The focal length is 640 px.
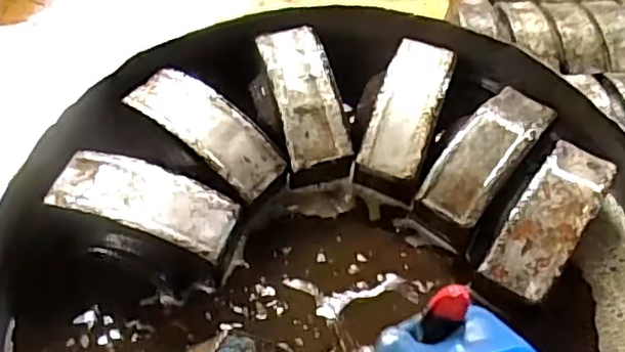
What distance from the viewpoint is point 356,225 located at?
617mm

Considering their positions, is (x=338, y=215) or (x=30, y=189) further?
(x=338, y=215)

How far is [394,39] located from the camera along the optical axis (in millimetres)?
697

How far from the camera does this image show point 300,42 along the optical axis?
2.160 feet

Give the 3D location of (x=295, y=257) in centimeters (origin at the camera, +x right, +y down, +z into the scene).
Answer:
(-1.6, 7.6, 60.1)

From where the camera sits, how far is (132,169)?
1.827ft

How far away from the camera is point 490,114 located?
2.024 ft

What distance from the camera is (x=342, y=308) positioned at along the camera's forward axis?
1.873 ft

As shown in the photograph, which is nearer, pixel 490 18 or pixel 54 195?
pixel 54 195

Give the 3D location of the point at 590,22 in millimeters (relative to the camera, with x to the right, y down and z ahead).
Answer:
(454, -251, 1047)

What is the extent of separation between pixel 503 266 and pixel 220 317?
0.248 meters

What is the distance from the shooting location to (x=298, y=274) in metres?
0.593

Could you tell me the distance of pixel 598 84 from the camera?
97.4 centimetres

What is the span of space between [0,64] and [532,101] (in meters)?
1.006

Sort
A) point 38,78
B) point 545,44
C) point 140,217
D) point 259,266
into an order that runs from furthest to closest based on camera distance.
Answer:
1. point 38,78
2. point 545,44
3. point 259,266
4. point 140,217

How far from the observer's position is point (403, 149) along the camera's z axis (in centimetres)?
60.4

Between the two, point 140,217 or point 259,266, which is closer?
point 140,217

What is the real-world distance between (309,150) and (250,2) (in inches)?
32.63

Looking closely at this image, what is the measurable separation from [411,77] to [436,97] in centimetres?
3.6

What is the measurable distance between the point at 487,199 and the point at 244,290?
0.764ft

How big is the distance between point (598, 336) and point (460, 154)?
0.202 m

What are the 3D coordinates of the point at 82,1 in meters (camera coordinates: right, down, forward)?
(-0.475, -0.360, 1.325)

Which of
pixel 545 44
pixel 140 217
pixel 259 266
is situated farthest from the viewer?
pixel 545 44
